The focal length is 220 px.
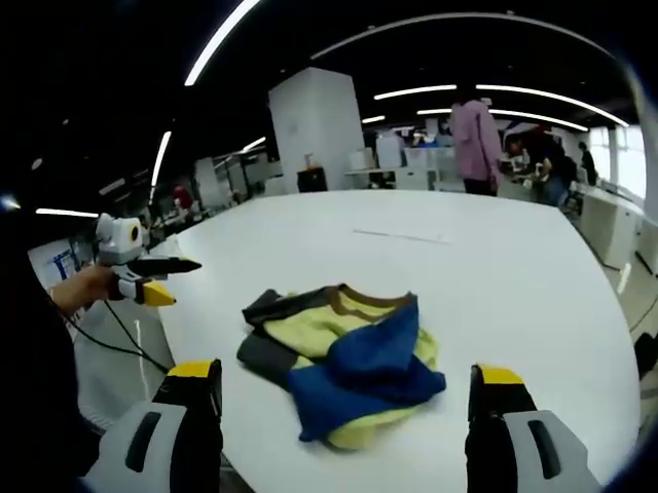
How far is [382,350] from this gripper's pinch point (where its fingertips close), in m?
0.084

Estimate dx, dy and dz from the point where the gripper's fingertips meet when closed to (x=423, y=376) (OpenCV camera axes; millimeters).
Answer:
(66, 51, 50)

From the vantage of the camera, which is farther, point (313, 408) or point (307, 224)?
point (307, 224)

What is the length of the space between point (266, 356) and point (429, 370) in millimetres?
199

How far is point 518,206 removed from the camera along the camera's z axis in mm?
658

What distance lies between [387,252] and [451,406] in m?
0.373

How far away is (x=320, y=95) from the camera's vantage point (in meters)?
2.440

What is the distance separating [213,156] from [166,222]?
203.9 cm

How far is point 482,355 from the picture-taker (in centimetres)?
20.9

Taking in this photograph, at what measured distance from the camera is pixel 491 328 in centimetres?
24.2

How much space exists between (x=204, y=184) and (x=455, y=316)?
585.9cm

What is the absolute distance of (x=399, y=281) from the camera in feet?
1.260

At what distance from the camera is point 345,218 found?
2.582 feet

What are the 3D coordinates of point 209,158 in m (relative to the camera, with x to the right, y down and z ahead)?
(-3.347, -2.688, 4.307)

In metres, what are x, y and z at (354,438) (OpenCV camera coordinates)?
(0.011, 0.153, 0.148)

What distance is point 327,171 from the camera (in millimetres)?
2875

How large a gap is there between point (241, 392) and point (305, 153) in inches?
126.57

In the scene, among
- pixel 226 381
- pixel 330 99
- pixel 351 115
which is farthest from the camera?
pixel 351 115

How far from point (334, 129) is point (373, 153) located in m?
0.797

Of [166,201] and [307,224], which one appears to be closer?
[307,224]

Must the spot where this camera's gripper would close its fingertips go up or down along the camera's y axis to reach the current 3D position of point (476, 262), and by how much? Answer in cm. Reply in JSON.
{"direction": "up", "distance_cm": 6.0}

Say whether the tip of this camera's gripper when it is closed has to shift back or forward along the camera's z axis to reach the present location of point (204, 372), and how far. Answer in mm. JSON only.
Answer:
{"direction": "back", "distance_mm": 53}

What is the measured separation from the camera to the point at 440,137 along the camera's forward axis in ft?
10.142

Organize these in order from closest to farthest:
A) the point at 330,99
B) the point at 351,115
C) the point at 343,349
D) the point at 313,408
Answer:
the point at 313,408, the point at 343,349, the point at 330,99, the point at 351,115

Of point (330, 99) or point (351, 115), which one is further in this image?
point (351, 115)

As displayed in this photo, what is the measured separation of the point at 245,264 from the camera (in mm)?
580

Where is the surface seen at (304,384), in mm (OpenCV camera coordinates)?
(-38, 123, 198)
